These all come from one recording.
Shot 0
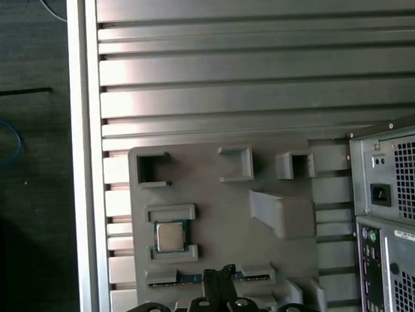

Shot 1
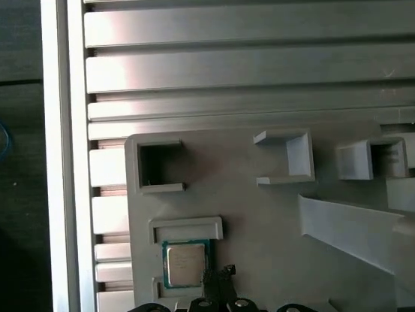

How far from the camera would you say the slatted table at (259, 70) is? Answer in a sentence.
Looking through the camera, the slatted table at (259, 70) is about 26.2 cm away.
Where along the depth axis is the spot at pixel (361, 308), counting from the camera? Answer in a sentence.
The depth of the spot at pixel (361, 308) is 24.8 cm.
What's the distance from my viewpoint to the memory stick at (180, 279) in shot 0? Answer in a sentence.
The range from the camera to the memory stick at (180, 279) in shot 0 is 33.5 cm.
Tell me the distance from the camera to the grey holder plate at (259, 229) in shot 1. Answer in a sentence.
The photo places the grey holder plate at (259, 229) in shot 1 at a depth of 24.7 cm.
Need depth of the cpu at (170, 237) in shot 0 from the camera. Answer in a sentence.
The distance between the lens and the cpu at (170, 237) in shot 0 is 33.6 cm.
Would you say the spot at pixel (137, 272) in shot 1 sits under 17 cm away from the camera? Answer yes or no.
No.
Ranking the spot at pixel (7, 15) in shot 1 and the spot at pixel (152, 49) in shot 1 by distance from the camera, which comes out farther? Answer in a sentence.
Checking the spot at pixel (7, 15) in shot 1 against the spot at pixel (152, 49) in shot 1, the farther from the camera turns out to be the spot at pixel (7, 15) in shot 1.
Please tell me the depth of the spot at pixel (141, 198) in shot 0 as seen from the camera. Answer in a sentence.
The scene depth at the spot at pixel (141, 198) in shot 0 is 35.2 cm.
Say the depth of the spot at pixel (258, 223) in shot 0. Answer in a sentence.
The estimated depth of the spot at pixel (258, 223) in shot 0 from the camera is 35.6 cm.
